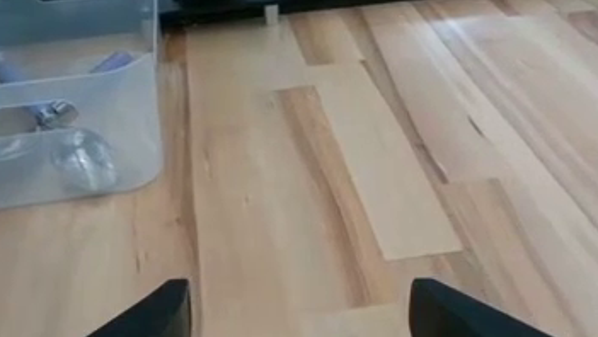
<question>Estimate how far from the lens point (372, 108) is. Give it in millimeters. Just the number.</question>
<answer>397</answer>
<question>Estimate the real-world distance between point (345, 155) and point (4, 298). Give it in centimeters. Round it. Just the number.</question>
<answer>21</answer>
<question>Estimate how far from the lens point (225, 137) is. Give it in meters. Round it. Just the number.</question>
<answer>0.37</answer>
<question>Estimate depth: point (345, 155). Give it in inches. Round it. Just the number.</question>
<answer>14</answer>
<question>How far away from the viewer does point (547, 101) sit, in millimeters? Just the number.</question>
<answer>402</answer>
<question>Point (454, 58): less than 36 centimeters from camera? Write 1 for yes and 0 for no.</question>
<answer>0</answer>
